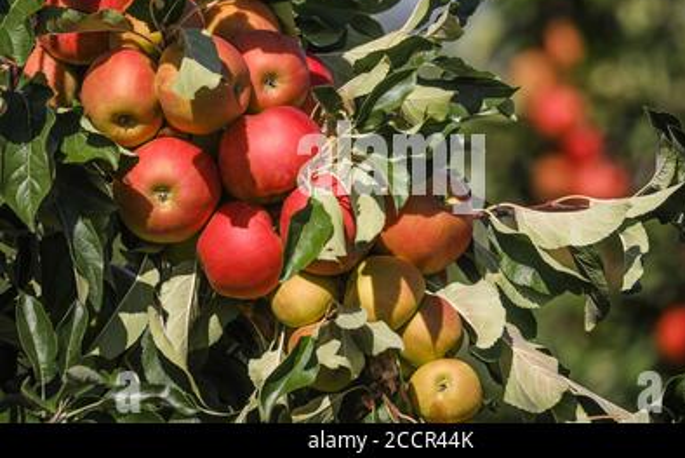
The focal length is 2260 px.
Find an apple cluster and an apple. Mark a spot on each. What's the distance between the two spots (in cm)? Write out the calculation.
Apple cluster: pixel (251, 173), depth ≈ 157.4 cm
Apple: pixel (167, 190), depth ≈ 155.1 cm
Difference across the image ≈ 5.7 cm
Depth difference = 157.4 - 155.1 = 2.3 cm
Distance = √(difference across the image² + depth difference²) = √(5.7² + 2.3²) = 6.1 cm
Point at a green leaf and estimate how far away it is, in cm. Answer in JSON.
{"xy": [127, 316], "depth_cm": 160.1}
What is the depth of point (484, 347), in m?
1.60
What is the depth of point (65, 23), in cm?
154.7
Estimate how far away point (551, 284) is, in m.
1.63
